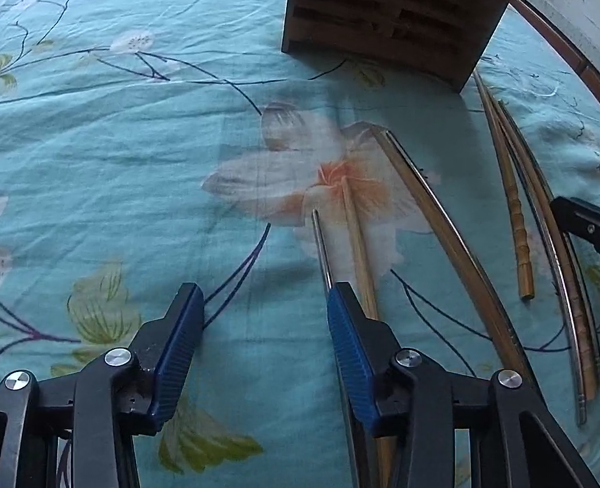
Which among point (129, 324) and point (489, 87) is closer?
point (129, 324)

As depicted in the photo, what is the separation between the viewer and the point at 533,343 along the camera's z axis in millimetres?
143

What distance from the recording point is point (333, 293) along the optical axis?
12.3 cm

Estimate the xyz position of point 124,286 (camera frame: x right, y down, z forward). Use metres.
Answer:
(-0.064, 0.017, 0.120)

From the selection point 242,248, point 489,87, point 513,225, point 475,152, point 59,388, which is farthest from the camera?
point 489,87

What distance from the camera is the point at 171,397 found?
0.08 metres

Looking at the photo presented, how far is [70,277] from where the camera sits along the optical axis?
0.12 metres

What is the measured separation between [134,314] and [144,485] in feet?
0.21

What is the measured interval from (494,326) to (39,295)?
7.56 inches

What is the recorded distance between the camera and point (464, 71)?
215 mm

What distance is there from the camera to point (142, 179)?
0.466 ft

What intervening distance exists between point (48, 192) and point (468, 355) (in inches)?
7.77

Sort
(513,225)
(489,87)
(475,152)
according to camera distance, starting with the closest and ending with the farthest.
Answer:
(513,225) < (475,152) < (489,87)

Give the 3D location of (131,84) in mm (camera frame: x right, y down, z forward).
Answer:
(-94, -88, 168)

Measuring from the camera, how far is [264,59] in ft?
0.65

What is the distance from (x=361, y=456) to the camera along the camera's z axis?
0.11 meters

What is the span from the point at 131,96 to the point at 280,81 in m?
0.09

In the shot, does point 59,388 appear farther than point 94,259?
No

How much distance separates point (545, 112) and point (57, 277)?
0.37 meters

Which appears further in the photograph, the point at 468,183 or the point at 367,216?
the point at 468,183

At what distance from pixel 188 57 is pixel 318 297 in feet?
0.53

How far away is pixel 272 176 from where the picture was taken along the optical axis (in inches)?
6.17

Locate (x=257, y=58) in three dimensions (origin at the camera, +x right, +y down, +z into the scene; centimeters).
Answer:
(-2.5, -11.5, 19.8)
